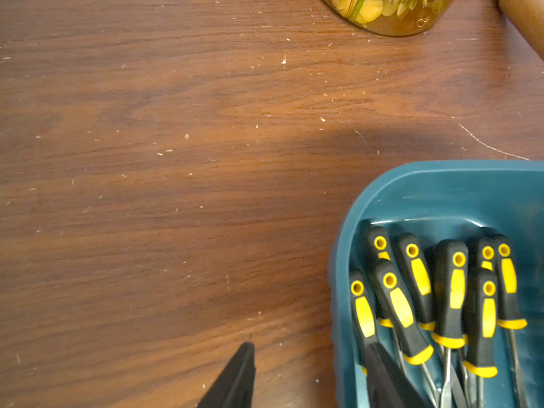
<question>I want to know how far the amber jar @ (390, 4) is from the camera. Measure in centimetres. Round it. Return JSON.</question>
<answer>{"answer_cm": 19}</answer>
<question>The amber jar @ (390, 4), relative to the gripper: left side or right side? Return JSON.</question>
<answer>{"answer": "right"}</answer>
<question>how far is the amber jar @ (390, 4) off the gripper line vertically in the hand cam
Measure in centimetres. Round it. Return JSON. Use signs: + is up.</question>
<answer>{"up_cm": 14}</answer>
